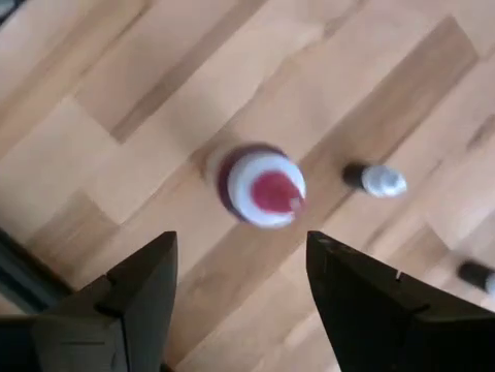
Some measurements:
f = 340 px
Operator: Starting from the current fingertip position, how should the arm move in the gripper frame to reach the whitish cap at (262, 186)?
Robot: 0.007 m right; 0.014 m up; 0.018 m forward
